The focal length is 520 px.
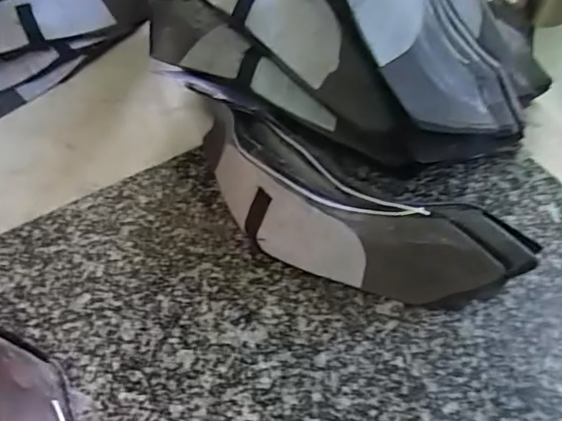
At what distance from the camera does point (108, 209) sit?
415 mm

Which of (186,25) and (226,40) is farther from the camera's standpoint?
(186,25)

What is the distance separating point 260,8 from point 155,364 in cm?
26.0

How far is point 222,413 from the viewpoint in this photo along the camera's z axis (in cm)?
32.3

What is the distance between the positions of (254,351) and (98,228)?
0.159 metres

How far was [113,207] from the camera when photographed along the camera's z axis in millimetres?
415

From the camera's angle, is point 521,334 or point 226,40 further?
point 226,40

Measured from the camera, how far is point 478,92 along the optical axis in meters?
0.379

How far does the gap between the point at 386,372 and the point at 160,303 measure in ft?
0.529

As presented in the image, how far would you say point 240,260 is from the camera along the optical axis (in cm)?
38.6

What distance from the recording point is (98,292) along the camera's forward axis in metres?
0.372

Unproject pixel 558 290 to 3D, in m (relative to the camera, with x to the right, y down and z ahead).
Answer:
(0.197, 0.057, 0.369)

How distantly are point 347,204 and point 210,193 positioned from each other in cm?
13.1

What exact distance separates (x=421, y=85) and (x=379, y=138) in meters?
0.048

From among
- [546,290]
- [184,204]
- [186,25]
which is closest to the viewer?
[546,290]

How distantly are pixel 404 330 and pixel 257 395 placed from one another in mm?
108

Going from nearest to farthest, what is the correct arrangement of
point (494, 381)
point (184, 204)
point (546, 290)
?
1. point (494, 381)
2. point (546, 290)
3. point (184, 204)

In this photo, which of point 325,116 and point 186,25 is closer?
point 325,116

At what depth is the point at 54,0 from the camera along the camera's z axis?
1.645 feet

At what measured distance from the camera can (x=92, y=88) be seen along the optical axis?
20.30 inches

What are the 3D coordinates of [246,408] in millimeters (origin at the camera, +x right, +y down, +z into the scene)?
(-21, 124, 325)

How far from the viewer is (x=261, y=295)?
0.369m

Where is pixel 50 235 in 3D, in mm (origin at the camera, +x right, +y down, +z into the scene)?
(-178, 19, 401)
